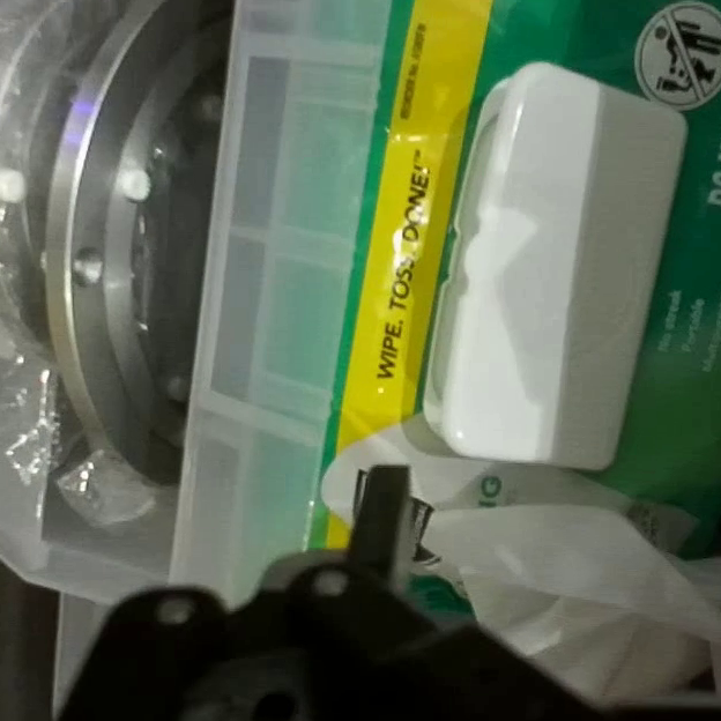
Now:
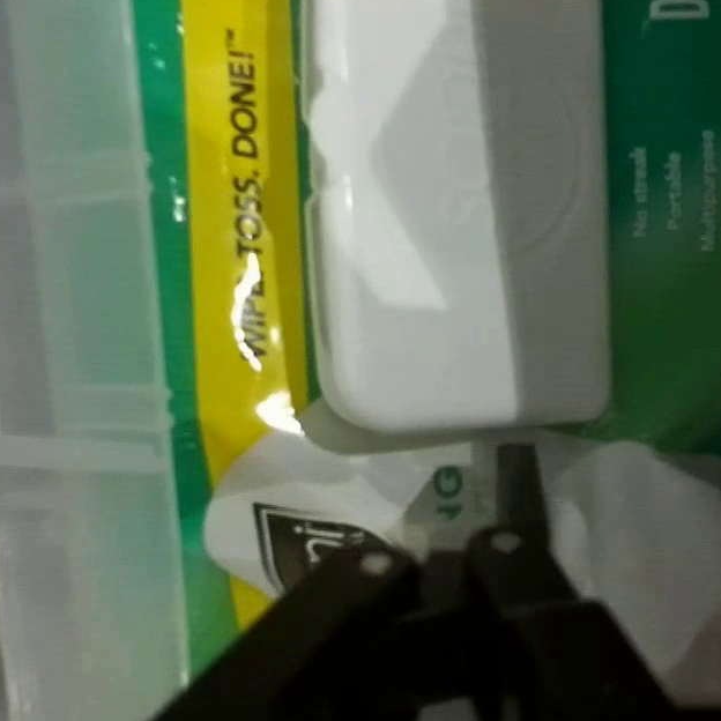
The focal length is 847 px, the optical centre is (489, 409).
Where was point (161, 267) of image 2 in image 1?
[342, 313]
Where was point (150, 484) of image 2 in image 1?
[303, 450]
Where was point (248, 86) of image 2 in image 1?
[422, 192]
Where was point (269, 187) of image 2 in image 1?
[420, 264]
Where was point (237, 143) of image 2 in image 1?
[406, 231]
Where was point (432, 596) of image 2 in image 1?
on the gripper
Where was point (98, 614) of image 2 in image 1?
[248, 521]
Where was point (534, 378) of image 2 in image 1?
[564, 438]
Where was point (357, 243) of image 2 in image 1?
[472, 330]
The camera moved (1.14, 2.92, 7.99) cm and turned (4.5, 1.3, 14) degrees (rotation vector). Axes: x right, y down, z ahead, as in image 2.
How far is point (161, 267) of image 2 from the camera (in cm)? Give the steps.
Match in image 1: (342, 313)
Lens distortion: small
With the camera's turn undone = (342, 313) rotated by (-4.5, -1.3, -14) degrees = (312, 420)
Shift in y = 420 - 267 = 153 px
Pixels from centre = 420 - 409 = 11 px
Depth = (focal length · move down - pixels from centre · move ahead) / shift = (847 · 2.92 - 11 · 7.99) / 153 = (2473.24 - 87.89) / 153 = 2385.35 / 153 = 15.6 cm
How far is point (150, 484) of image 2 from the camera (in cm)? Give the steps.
Match in image 1: (303, 450)
Lens distortion: small
With the camera's turn undone = (303, 450) rotated by (-4.5, -1.3, -14) degrees = (305, 564)
Shift in x = 305 - 150 = 155 px
Pixels from centre = 305 - 489 = -184 px
Depth = (focal length · move right - pixels from centre · move ahead) / shift = (847 · 1.14 - (-184) · 7.99) / 155 = (965.58 - (-1470.16)) / 155 = 2435.74 / 155 = 15.7 cm
